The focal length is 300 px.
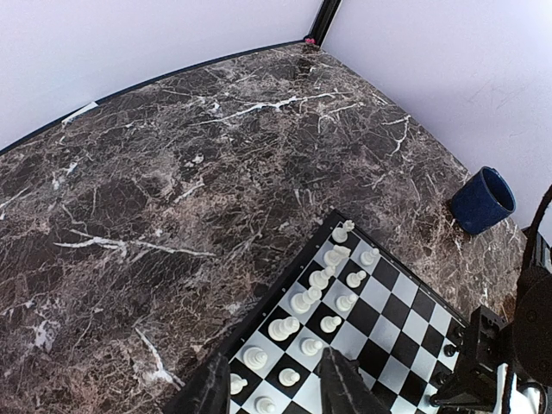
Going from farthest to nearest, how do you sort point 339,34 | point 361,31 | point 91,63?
point 339,34, point 361,31, point 91,63

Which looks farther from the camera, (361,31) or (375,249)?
(361,31)

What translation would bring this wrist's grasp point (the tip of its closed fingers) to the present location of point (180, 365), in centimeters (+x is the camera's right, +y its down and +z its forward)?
(-7.9, 8.3, 13.5)

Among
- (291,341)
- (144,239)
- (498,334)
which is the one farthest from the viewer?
(144,239)

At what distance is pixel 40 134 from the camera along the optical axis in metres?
0.31

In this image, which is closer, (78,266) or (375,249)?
(78,266)

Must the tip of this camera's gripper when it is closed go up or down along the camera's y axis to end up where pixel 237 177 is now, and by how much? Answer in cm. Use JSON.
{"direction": "up", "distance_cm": 9.1}

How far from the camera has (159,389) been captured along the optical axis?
0.21 m

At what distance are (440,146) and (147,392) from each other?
25.17 inches

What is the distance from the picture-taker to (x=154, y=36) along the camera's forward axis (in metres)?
0.38

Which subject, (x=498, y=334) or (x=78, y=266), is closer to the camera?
(x=498, y=334)

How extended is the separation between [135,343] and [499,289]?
523 mm

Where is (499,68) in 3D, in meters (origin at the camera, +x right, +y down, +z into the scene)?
(0.471, -0.284, 0.427)

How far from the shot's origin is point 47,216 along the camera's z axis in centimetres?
25.9

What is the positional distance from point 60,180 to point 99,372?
0.706ft

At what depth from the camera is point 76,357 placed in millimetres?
201

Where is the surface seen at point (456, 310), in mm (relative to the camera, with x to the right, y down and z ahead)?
(242, 132, 312)

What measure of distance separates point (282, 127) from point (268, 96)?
0.248ft

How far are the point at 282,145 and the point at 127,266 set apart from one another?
0.26 meters

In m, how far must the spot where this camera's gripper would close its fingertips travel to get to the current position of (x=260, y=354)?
0.13

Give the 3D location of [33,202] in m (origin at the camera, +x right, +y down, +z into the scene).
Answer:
(-0.266, -0.007, 0.261)

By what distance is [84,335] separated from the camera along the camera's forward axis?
8.43 inches

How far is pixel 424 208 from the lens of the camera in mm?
419

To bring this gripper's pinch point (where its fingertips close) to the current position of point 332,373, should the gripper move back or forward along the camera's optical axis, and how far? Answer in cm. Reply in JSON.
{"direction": "back", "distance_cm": 1.7}

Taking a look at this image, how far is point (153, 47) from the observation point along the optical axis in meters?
0.40

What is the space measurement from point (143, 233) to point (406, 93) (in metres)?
0.63

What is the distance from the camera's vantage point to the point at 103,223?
0.28 m
